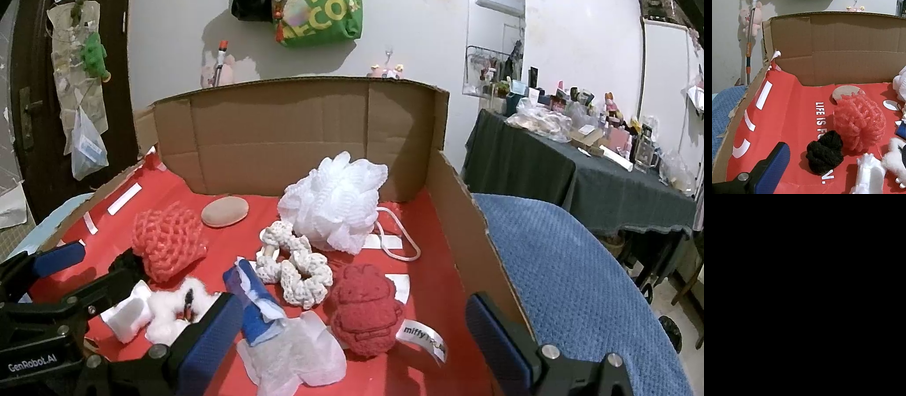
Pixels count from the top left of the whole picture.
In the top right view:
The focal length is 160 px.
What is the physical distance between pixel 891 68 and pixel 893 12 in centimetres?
101.2

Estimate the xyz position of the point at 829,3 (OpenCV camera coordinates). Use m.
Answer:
(0.114, -0.659, 0.956)

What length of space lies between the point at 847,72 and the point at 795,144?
0.561 feet

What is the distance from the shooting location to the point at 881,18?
0.741 ft

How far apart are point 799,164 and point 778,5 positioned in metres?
1.107

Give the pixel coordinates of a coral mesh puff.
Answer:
(859, 124)

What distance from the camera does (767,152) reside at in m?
0.153

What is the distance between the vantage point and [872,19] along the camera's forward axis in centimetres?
22.9

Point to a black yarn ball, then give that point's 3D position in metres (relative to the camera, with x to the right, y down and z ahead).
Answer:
[824, 155], at (0.013, 0.055, 0.138)

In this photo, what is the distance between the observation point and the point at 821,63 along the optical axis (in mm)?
277

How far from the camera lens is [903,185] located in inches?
4.12

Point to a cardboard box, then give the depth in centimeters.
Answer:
(854,49), 26.1 centimeters

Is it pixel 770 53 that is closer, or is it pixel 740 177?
pixel 740 177

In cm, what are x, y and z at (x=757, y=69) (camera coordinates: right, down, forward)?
(-43.2, -22.4, 123.2)

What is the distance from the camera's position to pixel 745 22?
94.1cm

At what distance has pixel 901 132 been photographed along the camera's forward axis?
166 mm

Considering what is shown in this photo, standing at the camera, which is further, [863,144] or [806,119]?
[806,119]

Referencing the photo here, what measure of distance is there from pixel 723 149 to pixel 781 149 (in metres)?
0.050

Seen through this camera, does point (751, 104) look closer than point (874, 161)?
No

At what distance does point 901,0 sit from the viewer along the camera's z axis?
2.924m
